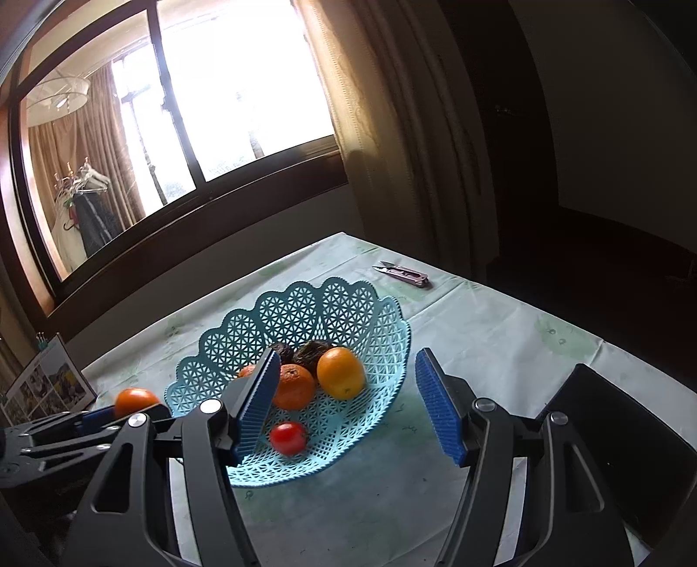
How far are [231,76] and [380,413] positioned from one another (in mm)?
967

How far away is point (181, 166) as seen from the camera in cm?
64.8

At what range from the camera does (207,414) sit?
0.065 metres

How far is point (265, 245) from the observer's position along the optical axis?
79.4 cm

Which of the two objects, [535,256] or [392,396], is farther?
[535,256]

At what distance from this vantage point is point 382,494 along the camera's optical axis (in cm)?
12.4

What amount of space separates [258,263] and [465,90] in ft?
3.720

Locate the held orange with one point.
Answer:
[134, 401]

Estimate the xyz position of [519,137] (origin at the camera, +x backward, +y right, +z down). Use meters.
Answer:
(-1.179, 1.054, -0.912)

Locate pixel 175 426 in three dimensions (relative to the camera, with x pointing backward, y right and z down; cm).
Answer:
(-6.5, -5.4, 4.4)

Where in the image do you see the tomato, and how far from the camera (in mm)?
(287, 437), 157 mm

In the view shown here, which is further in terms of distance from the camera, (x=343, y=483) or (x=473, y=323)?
(x=473, y=323)

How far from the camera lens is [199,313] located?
0.388m

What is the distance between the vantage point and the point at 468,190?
82.7cm

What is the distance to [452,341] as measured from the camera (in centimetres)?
21.5

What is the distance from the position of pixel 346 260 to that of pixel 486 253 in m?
1.020

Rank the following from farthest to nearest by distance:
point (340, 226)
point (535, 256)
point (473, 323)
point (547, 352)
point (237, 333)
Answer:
1. point (535, 256)
2. point (340, 226)
3. point (237, 333)
4. point (473, 323)
5. point (547, 352)

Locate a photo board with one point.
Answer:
(47,387)

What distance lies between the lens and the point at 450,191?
77.7 cm

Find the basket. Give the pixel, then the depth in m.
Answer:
(301, 314), 0.273 m

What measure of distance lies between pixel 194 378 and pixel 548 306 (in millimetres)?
1299
